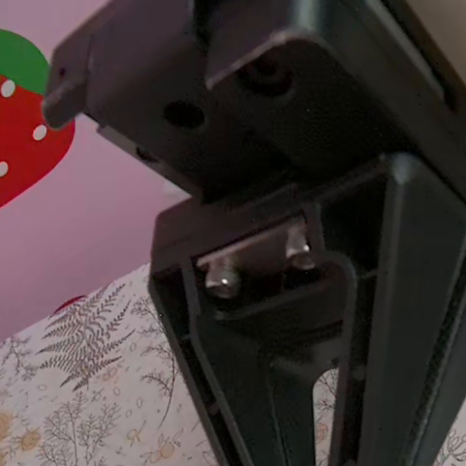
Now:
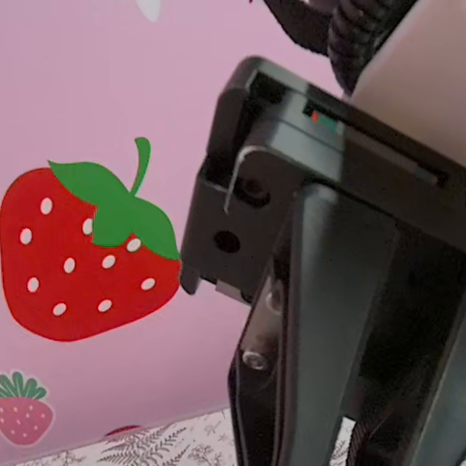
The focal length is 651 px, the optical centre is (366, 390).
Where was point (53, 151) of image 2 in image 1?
out of view
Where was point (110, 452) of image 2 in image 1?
[54, 327]
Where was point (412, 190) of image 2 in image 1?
moved
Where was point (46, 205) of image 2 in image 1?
out of view
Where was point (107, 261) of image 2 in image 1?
out of view
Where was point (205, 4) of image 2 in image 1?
out of view
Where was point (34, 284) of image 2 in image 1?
out of view
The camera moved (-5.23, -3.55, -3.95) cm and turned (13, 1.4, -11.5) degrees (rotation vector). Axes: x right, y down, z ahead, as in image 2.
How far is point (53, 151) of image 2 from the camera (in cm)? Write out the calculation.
Match in image 1: out of view, so can't triangulate
Depth: about 58.4 cm
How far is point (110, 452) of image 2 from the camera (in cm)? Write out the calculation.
Match in image 1: (54, 327)
Lens distortion: small
Corrected for the turn = (54, 327) rotated by (-13, -1.4, 11.5) degrees = (41, 411)
Parallax in x = 41 - 110 = -69 px
Pixels from centre = 41 - 366 = -325 px
Depth = (focal length * move right - pixels from centre * move ahead) / parallax = (651 * (-5.23) - (-325) * (-3.95)) / (-69) = (-3404.73 - 1283.75) / (-69) = -4688.48 / (-69) = 67.9 cm
